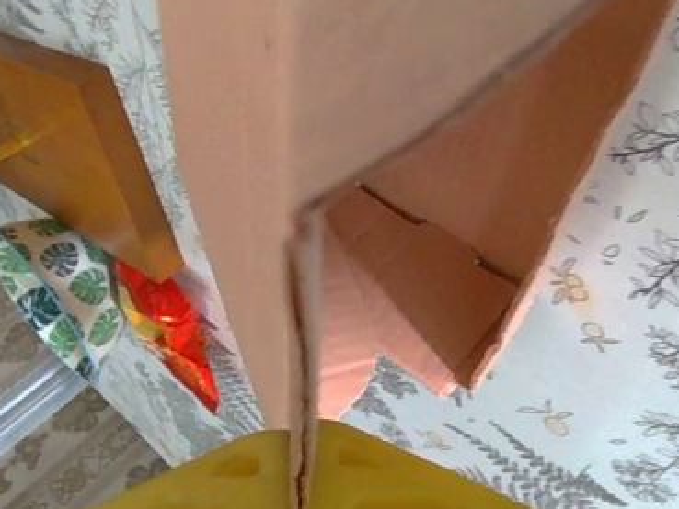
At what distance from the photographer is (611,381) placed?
212 mm

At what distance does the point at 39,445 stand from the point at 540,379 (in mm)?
749

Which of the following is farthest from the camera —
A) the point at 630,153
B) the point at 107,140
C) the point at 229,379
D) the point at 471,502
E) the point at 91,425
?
the point at 91,425

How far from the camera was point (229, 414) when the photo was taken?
49.3cm

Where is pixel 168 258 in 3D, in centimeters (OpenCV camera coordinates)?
(-8.9, 0.2, 37.2)

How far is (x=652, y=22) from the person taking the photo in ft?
0.447

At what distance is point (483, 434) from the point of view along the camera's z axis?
279 millimetres

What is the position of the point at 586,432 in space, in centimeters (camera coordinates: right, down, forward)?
(7.6, 5.5, 23.5)

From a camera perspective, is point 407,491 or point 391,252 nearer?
point 407,491

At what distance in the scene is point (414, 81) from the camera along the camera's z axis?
0.238 ft

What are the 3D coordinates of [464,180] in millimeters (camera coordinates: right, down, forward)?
(32, -19, 187)

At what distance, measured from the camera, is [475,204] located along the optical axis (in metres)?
0.190

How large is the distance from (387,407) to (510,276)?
0.137 metres

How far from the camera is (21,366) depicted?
0.826 m

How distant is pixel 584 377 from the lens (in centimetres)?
21.9

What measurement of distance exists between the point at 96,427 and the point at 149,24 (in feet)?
2.270

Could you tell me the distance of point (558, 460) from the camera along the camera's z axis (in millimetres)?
255

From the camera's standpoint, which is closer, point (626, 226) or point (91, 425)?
point (626, 226)

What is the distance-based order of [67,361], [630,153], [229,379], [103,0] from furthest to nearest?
[67,361]
[229,379]
[103,0]
[630,153]

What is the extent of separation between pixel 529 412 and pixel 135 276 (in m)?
0.232

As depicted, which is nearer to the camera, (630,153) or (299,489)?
(299,489)

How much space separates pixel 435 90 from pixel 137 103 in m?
0.260
